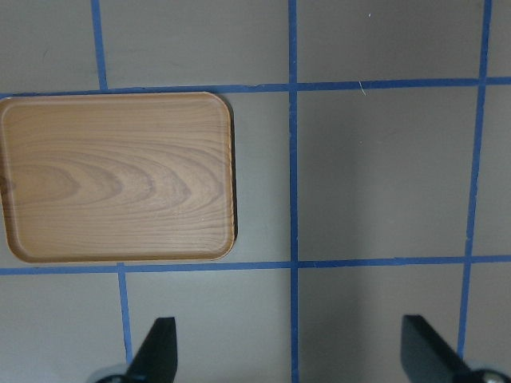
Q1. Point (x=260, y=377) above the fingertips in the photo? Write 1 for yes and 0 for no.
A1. 0

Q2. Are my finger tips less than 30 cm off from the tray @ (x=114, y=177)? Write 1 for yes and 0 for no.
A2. 0

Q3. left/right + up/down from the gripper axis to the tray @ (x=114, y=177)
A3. left: 20.3 cm / up: 4.2 cm

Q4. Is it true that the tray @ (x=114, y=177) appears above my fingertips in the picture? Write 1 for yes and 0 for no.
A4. 1

